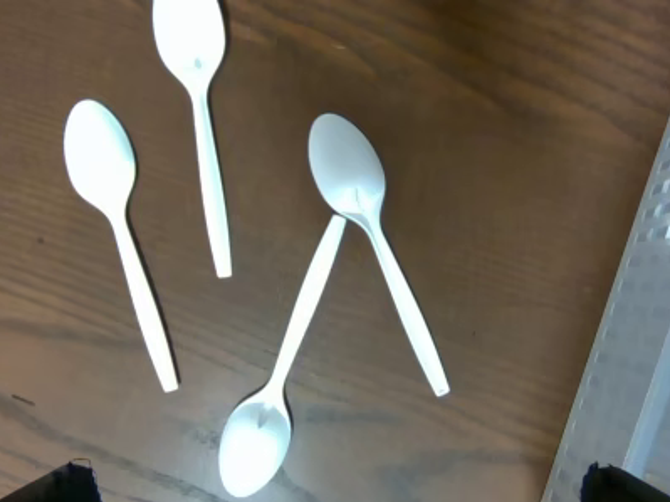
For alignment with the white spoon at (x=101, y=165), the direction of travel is left.
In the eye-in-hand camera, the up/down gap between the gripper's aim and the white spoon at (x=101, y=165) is 0.9 cm up.
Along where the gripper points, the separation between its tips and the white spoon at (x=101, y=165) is 23.0 cm.
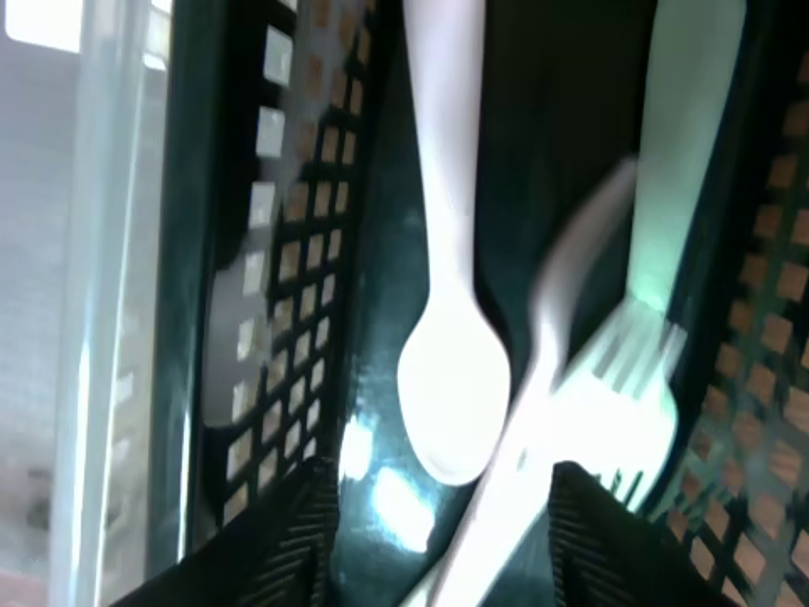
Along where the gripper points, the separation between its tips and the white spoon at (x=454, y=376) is 7.0 cm.
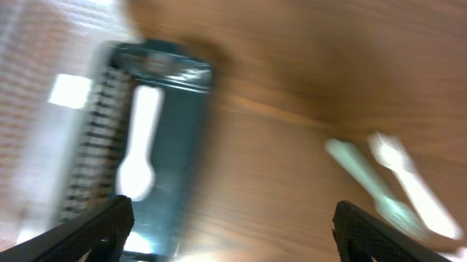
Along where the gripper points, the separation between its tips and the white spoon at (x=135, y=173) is 20.4 cm.
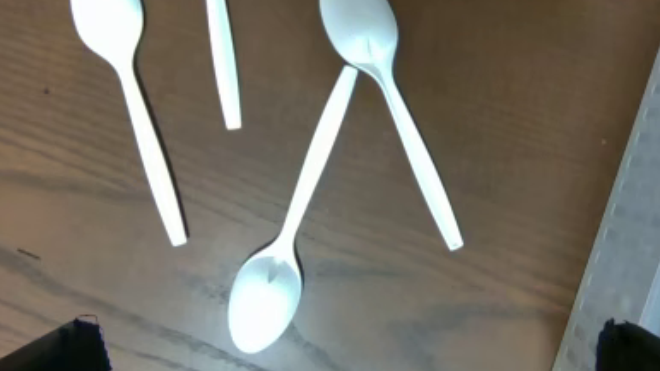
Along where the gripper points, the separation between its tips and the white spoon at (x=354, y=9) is 23.2 cm.
